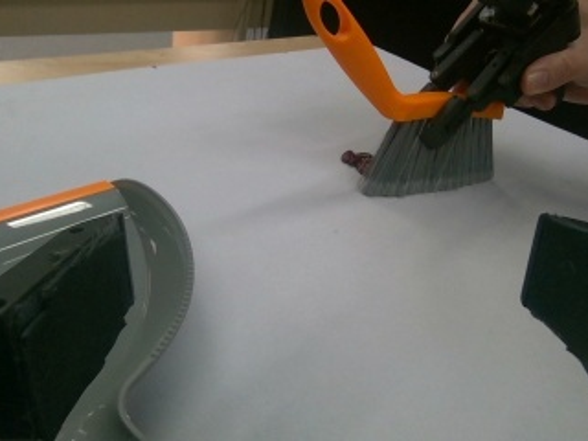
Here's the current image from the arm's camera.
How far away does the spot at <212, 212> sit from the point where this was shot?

10.1 in

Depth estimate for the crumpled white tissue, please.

I can't spot any crumpled white tissue.

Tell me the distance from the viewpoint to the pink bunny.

I can't see the pink bunny here.

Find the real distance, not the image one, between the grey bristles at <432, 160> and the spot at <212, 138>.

7.1 in

